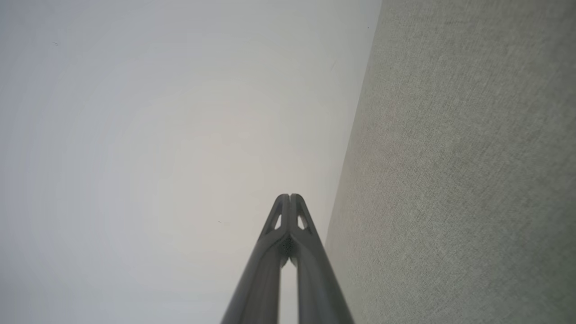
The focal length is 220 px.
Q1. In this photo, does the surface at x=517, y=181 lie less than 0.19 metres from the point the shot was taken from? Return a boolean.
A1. true

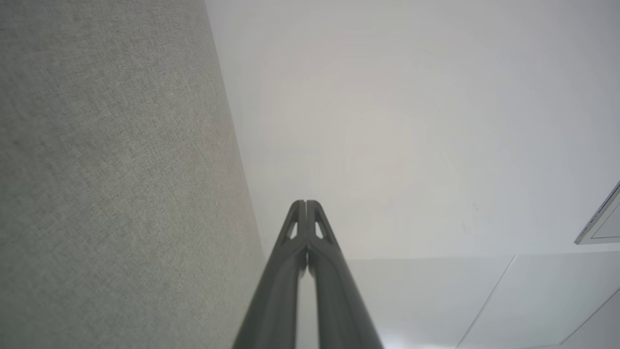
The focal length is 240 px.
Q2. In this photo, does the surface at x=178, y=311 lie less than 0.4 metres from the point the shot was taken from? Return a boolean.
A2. true

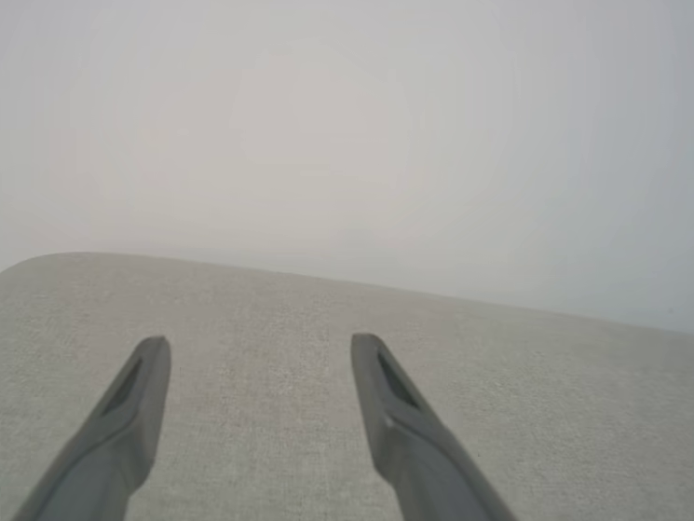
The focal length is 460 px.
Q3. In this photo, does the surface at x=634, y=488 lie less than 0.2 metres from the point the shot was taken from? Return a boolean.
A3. false

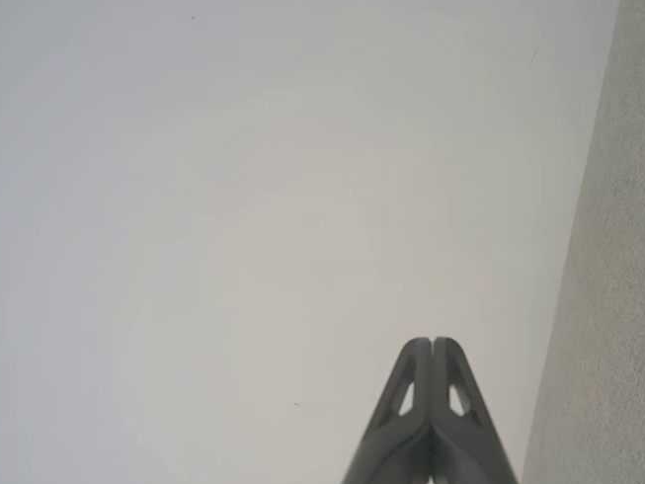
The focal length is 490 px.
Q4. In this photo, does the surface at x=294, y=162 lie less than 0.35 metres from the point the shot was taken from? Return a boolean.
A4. false

